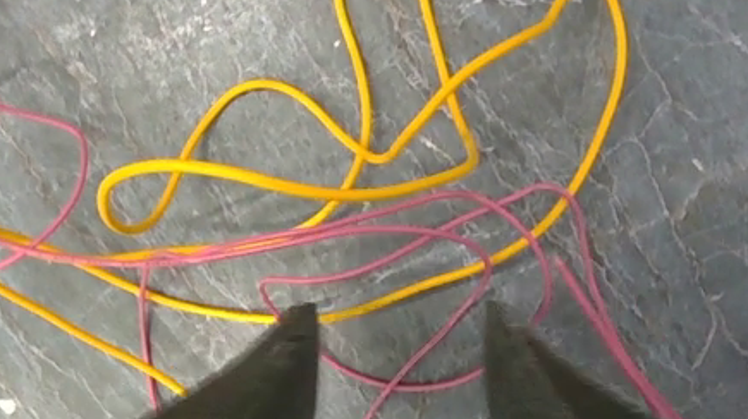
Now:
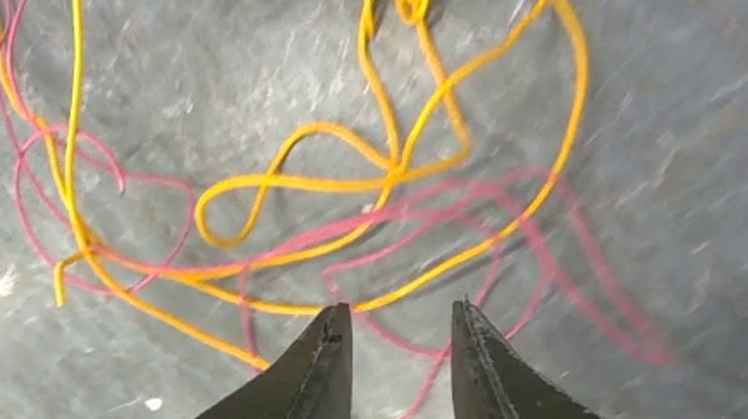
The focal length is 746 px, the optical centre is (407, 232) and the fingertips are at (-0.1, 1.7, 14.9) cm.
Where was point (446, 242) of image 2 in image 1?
[417, 253]
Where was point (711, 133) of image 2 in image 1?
out of view
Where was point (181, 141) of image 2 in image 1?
[77, 74]
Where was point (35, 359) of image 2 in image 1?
out of view
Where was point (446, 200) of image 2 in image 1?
[423, 202]
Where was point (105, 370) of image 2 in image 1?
out of view
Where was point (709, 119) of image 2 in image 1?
out of view
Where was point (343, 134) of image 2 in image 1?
[300, 96]
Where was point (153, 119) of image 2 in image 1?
[40, 38]
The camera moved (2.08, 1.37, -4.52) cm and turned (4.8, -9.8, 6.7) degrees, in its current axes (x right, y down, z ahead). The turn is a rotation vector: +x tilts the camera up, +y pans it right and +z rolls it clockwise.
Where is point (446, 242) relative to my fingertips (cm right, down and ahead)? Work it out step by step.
Same point in image 1: (417, 253)
Lens distortion: small
Without the rotation = (417, 253) rotated by (-4.8, 9.8, -6.7) degrees = (553, 308)
Disparity in x = 553 - 446 = 107 px
Pixels from centre = 553 - 407 = 146 px
Depth = (focal length · move right - pixels from centre · move ahead) / disparity = (746 · 2.08 - 146 · (-4.52)) / 107 = (1551.68 - (-659.92)) / 107 = 2211.6 / 107 = 20.7 cm
Right of the camera = (x - centre x) · depth / focal length = (446 - 407) · 20.7 / 746 = 1.1 cm
Down from the camera = (y - centre y) · depth / focal length = (242 - 232) · 20.7 / 746 = 0.3 cm
From the fingertips = (right, down, depth) - fingertips = (1.1, 0.3, 20.7) - (-0.1, 1.7, 14.9) = (1.2, -1.4, 5.8) cm
Would closing now pinch that exact spot? no
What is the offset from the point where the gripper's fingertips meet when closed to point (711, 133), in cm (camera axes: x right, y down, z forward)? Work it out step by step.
Same point in image 1: out of view, so can't triangulate
Depth by eye ≈ 19.1 cm
Right of the camera = (x - centre x) · depth / focal length = (711 - 407) · 19.1 / 746 = 7.8 cm
Down from the camera = (y - centre y) · depth / focal length = (133 - 232) · 19.1 / 746 = -2.5 cm
From the fingertips = (right, down, depth) - fingertips = (7.8, -2.5, 19.1) - (-0.1, 1.7, 14.9) = (7.9, -4.2, 4.2) cm
Would closing now pinch that exact spot? no
